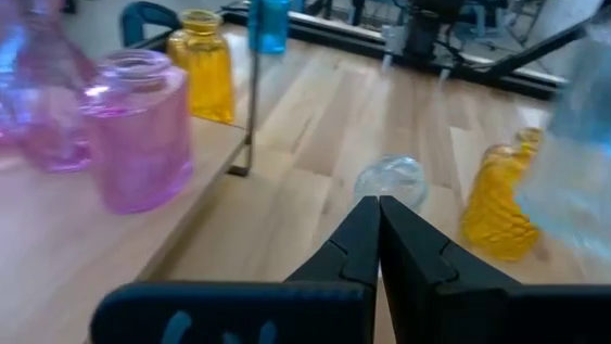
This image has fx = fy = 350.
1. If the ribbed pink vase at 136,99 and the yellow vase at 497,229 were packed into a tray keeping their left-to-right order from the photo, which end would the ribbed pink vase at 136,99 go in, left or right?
left
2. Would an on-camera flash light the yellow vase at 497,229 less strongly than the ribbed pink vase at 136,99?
yes
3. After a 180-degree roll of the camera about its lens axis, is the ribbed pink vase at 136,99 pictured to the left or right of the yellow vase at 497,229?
right
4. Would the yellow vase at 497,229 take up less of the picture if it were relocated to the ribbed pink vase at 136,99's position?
no
